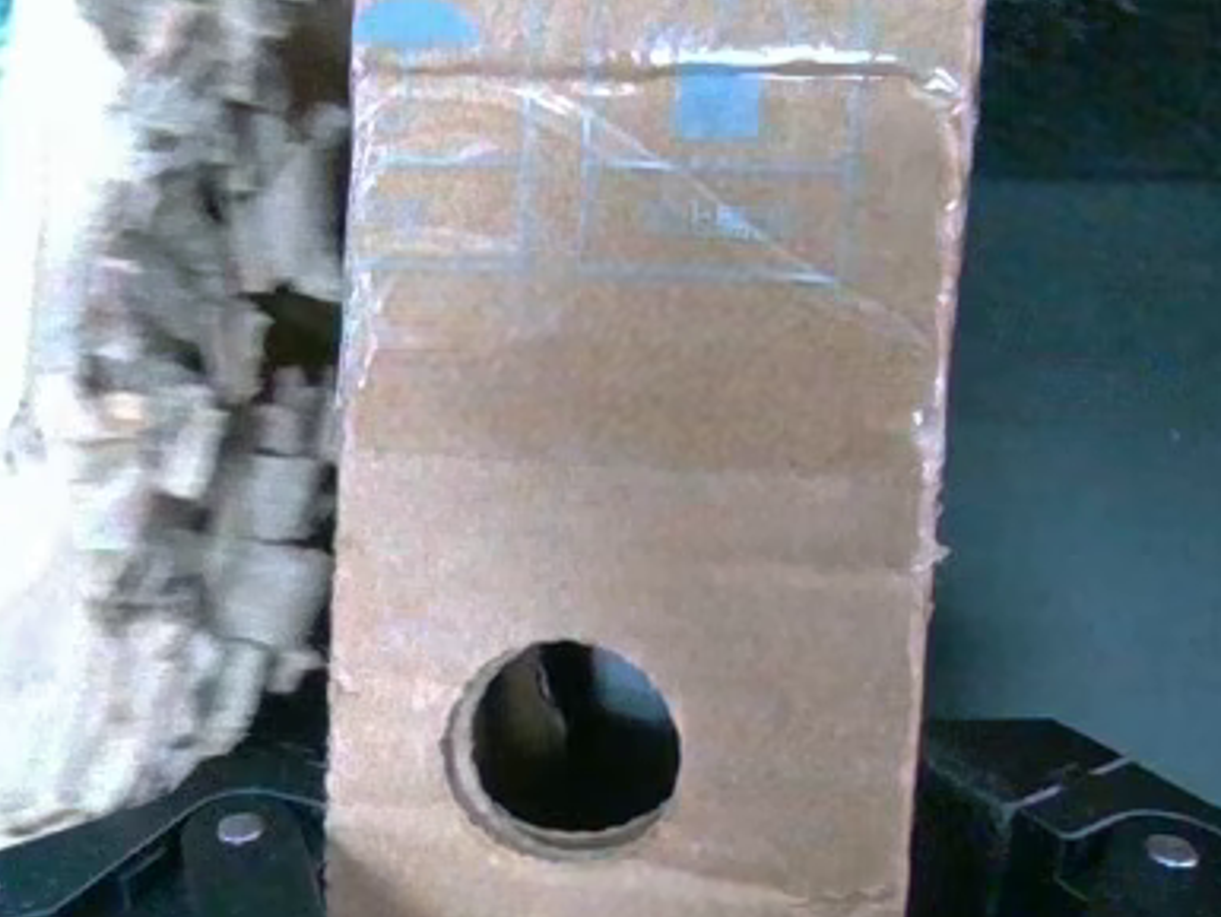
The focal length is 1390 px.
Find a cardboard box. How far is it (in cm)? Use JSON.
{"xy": [667, 26], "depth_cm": 11.3}
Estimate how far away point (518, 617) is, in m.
0.121
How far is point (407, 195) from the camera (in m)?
0.119
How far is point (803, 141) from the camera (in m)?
0.112
